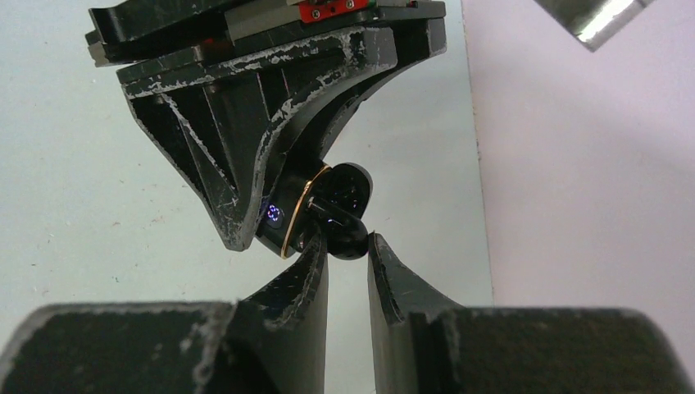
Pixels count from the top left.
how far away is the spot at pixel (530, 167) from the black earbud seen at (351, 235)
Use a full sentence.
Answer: The distance of the black earbud seen at (351, 235) from the spot at pixel (530, 167) is about 53.5 cm.
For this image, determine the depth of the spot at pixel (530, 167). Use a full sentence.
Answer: From where the picture was taken, the spot at pixel (530, 167) is about 58.1 cm away.
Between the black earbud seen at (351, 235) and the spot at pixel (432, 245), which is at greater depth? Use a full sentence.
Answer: Seen from the camera, of the black earbud seen at (351, 235) and the spot at pixel (432, 245) the further one is the spot at pixel (432, 245).
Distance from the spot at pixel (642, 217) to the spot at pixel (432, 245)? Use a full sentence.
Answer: A straight line from the spot at pixel (432, 245) to the spot at pixel (642, 217) would be 28.9 cm long.
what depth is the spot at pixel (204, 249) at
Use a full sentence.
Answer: In camera coordinates, the spot at pixel (204, 249) has a depth of 34.3 cm.
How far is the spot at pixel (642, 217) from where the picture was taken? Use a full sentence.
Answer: Seen from the camera, the spot at pixel (642, 217) lies at a depth of 48.5 cm.
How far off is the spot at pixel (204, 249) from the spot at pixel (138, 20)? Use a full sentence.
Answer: Going straight from the spot at pixel (138, 20) to the spot at pixel (204, 249) covers 27.0 cm.
